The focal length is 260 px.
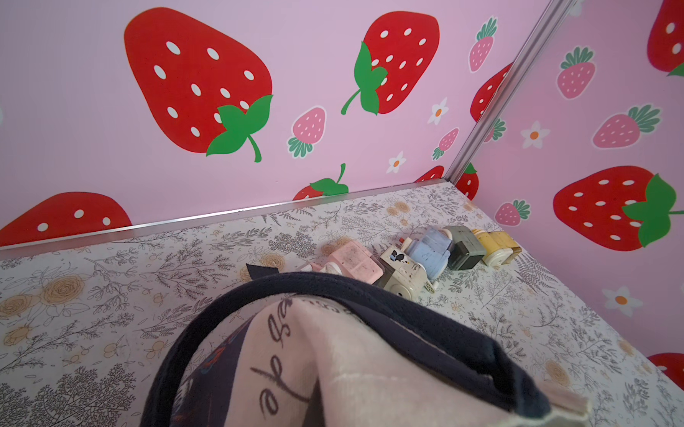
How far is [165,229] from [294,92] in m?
0.291

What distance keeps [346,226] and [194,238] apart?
0.271m

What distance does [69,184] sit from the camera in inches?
12.99

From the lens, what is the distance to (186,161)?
0.387 m

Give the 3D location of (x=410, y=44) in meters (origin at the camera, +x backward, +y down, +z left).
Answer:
(-0.463, -0.279, -0.119)

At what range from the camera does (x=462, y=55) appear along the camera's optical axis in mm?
542

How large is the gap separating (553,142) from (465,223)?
0.873 ft

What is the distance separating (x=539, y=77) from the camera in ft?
2.033

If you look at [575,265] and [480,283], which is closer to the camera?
[480,283]

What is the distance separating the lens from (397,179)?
706mm

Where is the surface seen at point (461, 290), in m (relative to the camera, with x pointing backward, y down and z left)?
(-0.482, 0.137, -0.224)

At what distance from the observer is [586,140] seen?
569mm

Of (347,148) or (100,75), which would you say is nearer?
(100,75)

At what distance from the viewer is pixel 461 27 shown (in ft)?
1.633

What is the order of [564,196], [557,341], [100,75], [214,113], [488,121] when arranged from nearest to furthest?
[100,75], [214,113], [557,341], [564,196], [488,121]

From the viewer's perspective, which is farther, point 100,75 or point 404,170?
point 404,170

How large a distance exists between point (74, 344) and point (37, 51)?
0.936ft

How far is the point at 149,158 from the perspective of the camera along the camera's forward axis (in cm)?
35.9

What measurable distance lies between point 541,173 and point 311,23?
0.628 metres

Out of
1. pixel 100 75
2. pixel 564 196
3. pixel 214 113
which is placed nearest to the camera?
pixel 100 75

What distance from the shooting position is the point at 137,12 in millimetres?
270

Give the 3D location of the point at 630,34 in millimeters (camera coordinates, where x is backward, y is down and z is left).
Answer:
(-499, -315, -541)

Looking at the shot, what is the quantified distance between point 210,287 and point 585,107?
2.625ft
